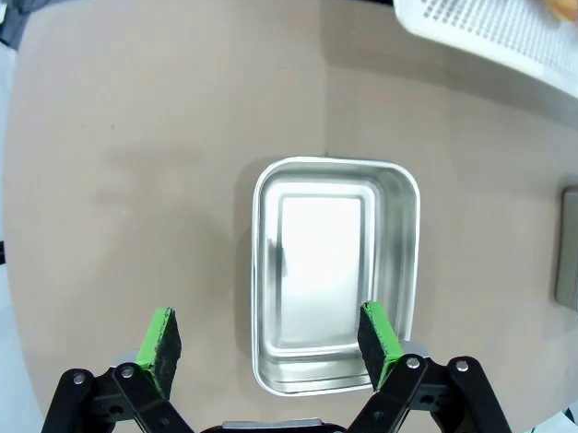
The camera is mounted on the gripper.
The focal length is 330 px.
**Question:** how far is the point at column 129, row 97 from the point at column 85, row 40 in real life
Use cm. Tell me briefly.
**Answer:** Close to 8.5cm.

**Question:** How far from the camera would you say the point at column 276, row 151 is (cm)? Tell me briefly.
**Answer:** 27.6cm.

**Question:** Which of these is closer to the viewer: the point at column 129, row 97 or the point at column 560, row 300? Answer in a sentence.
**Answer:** It's the point at column 129, row 97.

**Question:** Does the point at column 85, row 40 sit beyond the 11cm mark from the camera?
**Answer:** yes

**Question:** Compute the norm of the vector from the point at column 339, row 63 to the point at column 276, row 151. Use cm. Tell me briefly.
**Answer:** Roughly 10.2cm in a straight line.

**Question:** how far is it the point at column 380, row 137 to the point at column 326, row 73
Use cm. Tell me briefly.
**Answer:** About 7.5cm, straight-line.

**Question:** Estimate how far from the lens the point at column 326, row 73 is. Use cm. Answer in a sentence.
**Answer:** It's about 27.9cm away.

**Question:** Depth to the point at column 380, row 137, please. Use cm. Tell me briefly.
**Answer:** Somewhere near 28.8cm.

